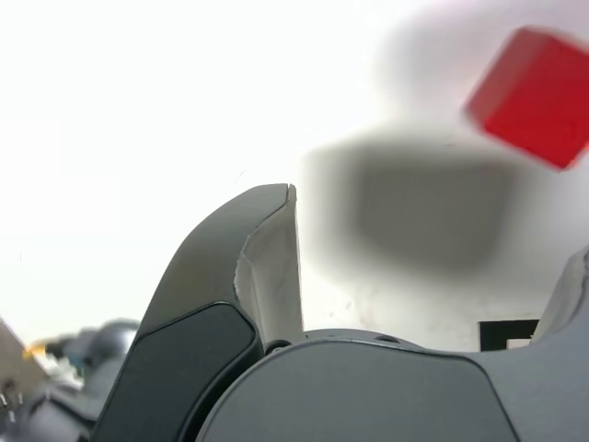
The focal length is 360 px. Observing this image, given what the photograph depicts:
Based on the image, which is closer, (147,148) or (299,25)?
(299,25)

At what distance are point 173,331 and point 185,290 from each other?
11mm

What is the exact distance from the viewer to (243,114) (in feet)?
0.681

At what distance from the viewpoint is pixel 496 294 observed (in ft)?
0.764

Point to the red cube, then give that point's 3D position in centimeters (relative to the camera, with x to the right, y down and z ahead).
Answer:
(532, 97), at (9.1, -4.7, 13.5)

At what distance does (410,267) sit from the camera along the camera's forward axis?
23.7cm

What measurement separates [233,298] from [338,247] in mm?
172

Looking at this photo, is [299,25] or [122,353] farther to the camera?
[122,353]

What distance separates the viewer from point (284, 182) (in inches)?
8.82

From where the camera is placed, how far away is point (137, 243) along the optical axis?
28.1cm

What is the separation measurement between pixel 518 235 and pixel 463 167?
5.6 centimetres

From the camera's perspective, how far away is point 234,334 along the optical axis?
0.222 feet

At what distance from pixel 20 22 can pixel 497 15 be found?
0.838 ft

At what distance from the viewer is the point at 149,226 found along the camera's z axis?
269 millimetres

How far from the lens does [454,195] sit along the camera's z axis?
205 mm

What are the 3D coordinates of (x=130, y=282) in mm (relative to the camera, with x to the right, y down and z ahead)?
(-138, 52, 307)

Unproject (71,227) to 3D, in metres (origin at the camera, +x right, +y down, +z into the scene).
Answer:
(-0.178, 0.005, 0.288)

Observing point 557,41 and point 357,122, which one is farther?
point 357,122
